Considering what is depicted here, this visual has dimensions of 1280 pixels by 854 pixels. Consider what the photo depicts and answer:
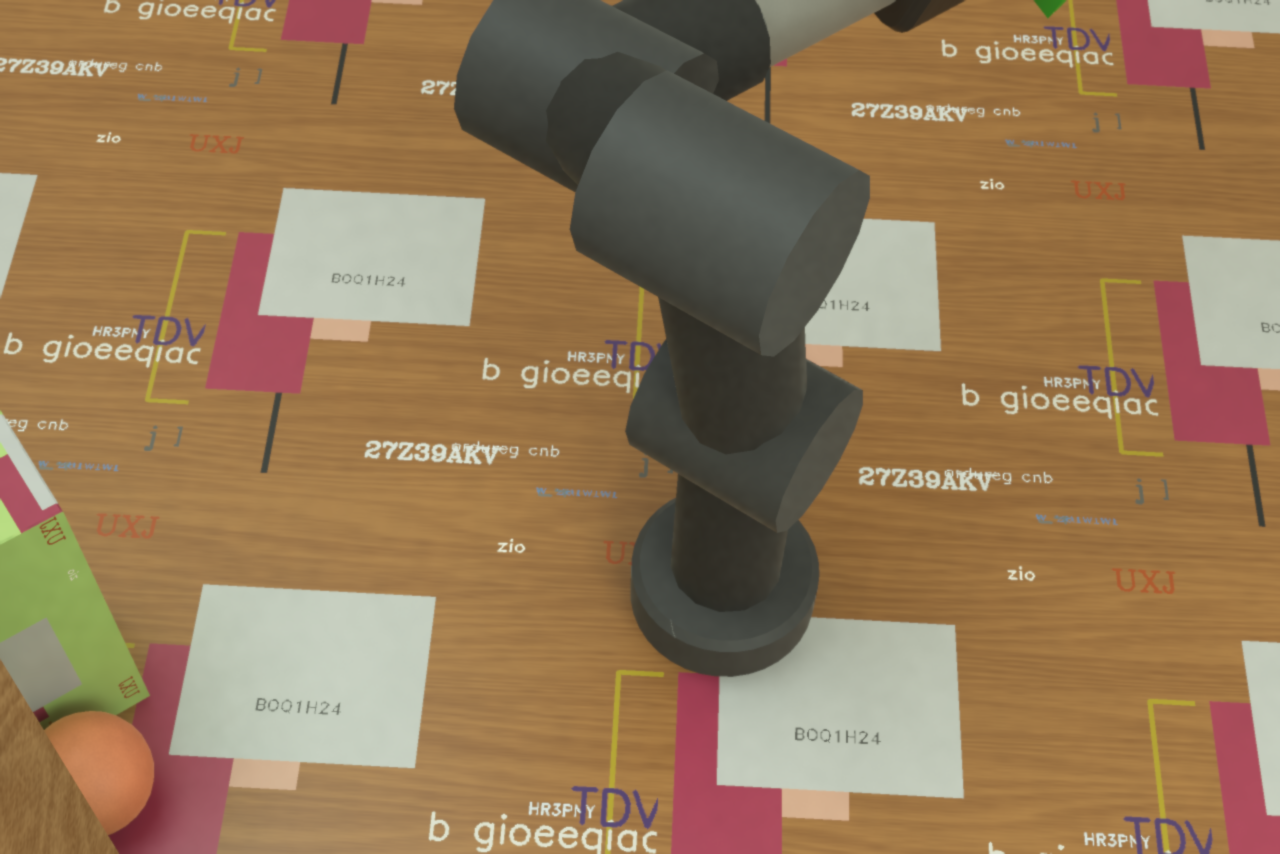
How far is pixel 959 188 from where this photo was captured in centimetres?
106.4

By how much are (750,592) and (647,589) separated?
0.051m

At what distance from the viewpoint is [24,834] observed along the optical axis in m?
0.442

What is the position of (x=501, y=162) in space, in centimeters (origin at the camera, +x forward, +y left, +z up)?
(106.7, 8.1, 15.4)

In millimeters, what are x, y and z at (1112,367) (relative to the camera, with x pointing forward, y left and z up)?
(997, -257, 32)

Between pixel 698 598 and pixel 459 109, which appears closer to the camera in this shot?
pixel 459 109

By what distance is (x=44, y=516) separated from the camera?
0.729 meters

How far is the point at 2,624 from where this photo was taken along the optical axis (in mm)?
762

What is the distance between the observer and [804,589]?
0.878 metres

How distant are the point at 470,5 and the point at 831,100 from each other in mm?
233

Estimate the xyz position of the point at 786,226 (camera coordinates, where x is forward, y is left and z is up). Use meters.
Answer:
(0.576, -0.046, 0.063)

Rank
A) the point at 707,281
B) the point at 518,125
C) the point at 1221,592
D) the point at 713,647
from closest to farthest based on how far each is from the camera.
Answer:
the point at 707,281 < the point at 518,125 < the point at 713,647 < the point at 1221,592

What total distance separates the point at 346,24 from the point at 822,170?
0.613 m

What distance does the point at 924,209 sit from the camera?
105.5 cm

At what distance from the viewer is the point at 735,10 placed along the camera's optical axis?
2.304ft

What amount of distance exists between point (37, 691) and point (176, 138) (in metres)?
0.385

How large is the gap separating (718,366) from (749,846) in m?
0.278

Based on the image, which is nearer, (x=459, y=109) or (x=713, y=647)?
(x=459, y=109)

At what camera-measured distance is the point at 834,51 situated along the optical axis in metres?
1.122

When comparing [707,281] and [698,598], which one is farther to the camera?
[698,598]

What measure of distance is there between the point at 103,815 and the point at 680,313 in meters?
0.365

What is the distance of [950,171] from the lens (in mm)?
1071

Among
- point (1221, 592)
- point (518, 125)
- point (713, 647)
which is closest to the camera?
point (518, 125)
